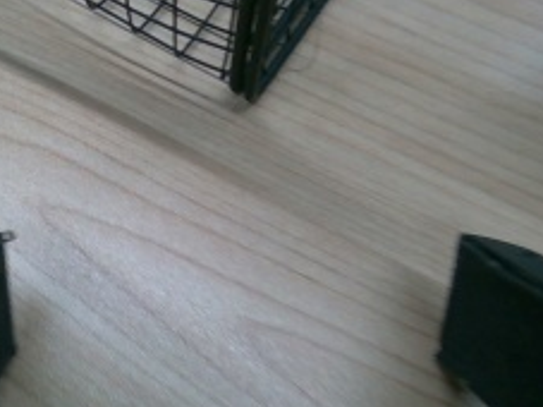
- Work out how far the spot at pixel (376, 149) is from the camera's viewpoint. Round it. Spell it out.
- Five inches
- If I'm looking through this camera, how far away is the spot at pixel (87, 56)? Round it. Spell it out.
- Five inches
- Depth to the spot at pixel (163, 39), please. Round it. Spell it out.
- Five inches
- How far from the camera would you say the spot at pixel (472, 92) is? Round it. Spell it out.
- Five inches
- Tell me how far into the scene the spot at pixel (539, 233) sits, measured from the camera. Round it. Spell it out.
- Five inches
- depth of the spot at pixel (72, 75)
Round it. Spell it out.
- Five inches
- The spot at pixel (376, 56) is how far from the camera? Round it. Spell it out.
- Five inches
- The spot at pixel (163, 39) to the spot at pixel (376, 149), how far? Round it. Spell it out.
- Two inches
